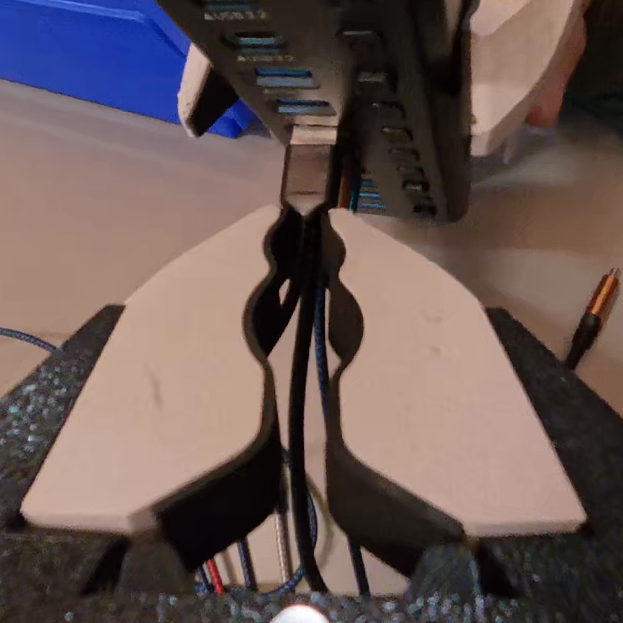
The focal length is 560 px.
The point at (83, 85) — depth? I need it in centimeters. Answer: The depth is 29.5 cm.
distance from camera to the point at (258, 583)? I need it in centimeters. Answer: Roughly 23.8 cm.
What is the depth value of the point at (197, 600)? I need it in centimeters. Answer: Close to 5.5 cm.
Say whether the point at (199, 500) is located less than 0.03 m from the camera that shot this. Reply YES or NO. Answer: NO
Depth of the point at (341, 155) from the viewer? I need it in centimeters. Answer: It's 13.1 cm away.
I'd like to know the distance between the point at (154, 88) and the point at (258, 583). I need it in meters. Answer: 0.223 m
